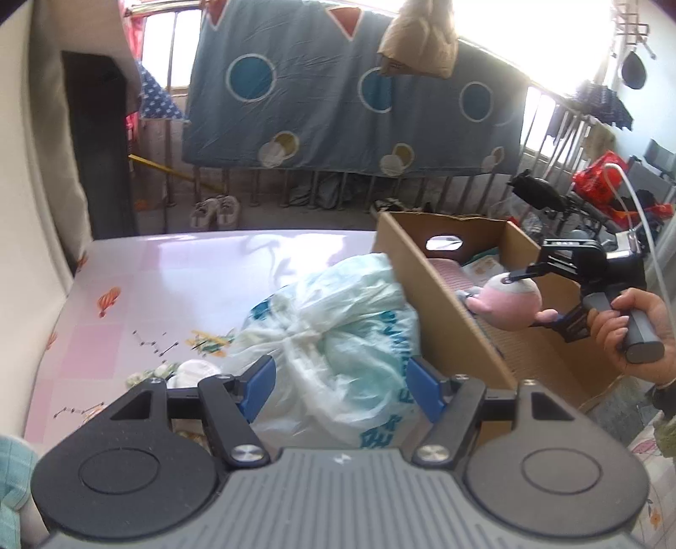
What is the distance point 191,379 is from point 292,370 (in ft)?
0.32

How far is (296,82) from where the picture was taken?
116.6 centimetres

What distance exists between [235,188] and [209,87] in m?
0.57

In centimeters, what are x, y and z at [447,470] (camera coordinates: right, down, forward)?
(2.3, 3.9, 5.6)

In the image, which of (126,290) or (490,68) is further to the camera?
(490,68)

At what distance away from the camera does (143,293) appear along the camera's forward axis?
1.389 ft

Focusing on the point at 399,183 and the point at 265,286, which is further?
the point at 399,183

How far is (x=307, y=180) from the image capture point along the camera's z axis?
1.57m

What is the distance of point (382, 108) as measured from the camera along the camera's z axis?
51.40 inches

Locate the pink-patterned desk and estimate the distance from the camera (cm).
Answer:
(169, 274), 46.3 cm

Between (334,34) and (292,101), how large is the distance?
37.3 centimetres

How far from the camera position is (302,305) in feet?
1.09

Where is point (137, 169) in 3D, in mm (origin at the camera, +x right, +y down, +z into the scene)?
(-1028, -590, 1271)

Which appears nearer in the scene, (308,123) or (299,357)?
(299,357)

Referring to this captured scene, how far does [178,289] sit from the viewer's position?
0.45 m

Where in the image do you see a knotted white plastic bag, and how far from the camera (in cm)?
[333,338], 30.8 cm

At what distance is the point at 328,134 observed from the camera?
1.36 metres

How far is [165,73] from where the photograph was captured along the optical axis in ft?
3.45

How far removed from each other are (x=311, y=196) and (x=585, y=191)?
1.46m
